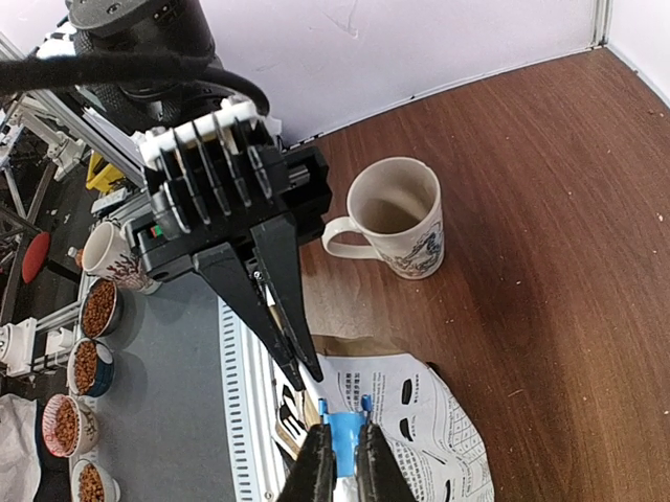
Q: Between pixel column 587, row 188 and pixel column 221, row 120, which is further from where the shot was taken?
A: Pixel column 587, row 188
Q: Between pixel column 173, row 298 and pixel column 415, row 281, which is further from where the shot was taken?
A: Pixel column 173, row 298
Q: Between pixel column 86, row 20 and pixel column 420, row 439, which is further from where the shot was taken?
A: Pixel column 420, row 439
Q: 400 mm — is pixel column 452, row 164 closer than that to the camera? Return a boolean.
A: False
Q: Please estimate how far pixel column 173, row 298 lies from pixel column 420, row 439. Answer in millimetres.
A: 500 mm
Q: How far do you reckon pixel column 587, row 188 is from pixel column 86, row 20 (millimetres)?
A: 539 mm
